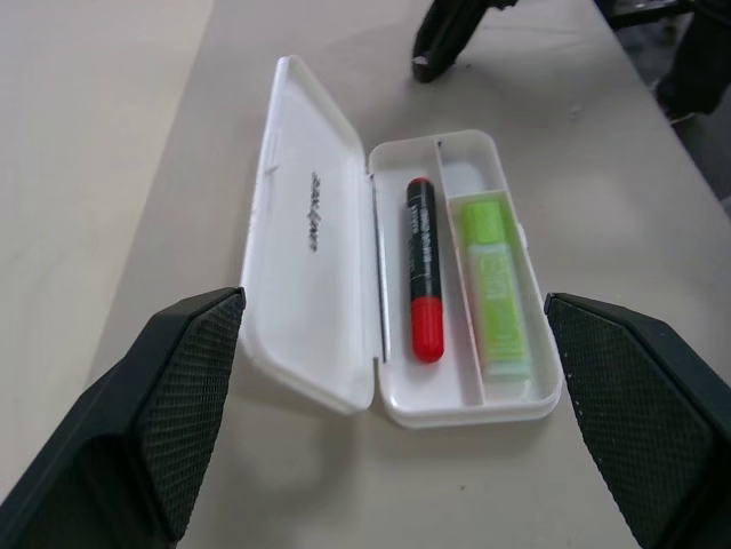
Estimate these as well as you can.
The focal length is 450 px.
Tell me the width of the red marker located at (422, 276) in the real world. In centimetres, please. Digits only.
1.6
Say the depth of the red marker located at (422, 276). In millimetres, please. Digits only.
248
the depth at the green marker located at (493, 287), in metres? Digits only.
0.239
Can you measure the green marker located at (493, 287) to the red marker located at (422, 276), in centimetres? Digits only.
3.9
